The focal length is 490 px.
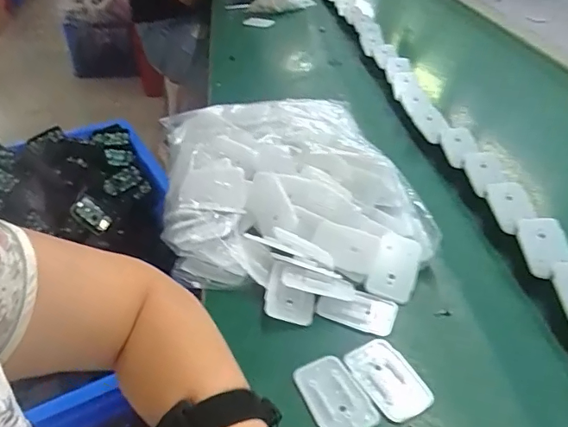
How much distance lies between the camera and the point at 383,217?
522 millimetres

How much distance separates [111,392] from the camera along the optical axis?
541 mm

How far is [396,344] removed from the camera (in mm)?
423

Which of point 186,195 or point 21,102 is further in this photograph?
point 21,102

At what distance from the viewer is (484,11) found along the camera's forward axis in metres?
1.164

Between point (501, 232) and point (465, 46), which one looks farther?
point (465, 46)

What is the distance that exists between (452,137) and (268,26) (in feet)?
1.997

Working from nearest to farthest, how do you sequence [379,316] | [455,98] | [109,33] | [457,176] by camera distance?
[379,316], [457,176], [455,98], [109,33]

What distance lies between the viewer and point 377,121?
0.760 metres

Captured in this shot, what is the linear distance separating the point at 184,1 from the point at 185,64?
18.0 centimetres

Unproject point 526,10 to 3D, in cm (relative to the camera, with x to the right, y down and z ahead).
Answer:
(52.8, -44.1, 107.3)

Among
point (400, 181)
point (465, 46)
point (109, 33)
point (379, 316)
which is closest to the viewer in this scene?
point (379, 316)

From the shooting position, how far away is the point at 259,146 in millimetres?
587

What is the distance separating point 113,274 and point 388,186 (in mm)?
313

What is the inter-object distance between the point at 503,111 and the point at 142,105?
1.572 meters

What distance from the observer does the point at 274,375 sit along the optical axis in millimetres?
420

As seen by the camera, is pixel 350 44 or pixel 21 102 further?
pixel 21 102

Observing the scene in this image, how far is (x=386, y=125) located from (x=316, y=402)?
1.567ft

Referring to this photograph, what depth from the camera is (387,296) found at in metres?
0.464

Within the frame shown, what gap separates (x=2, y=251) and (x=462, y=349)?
0.358 metres

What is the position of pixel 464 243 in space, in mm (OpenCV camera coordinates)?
(196, 32, 533)

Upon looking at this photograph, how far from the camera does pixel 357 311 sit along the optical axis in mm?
453

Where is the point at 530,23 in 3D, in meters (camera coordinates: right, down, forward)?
(0.549, -0.422, 1.097)
